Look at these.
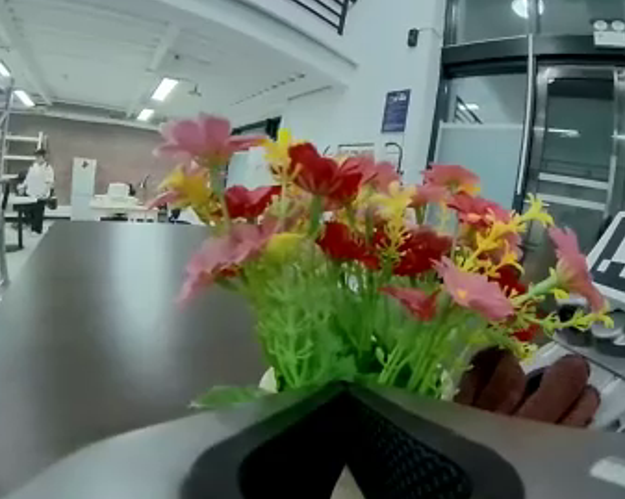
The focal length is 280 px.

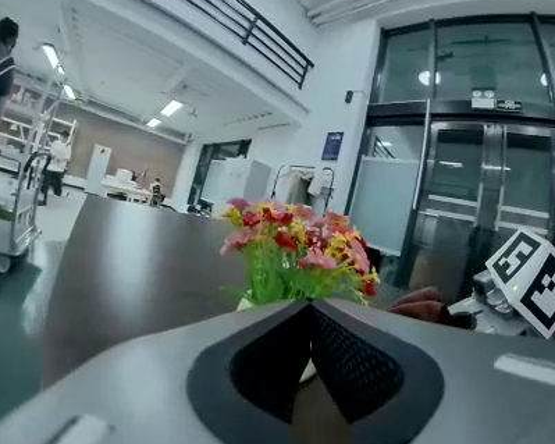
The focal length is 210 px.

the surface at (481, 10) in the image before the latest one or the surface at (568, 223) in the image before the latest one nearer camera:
The surface at (568, 223) in the image before the latest one.
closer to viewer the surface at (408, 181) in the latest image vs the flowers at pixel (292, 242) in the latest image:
The flowers at pixel (292, 242) in the latest image.
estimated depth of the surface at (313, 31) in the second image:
3.3 meters.
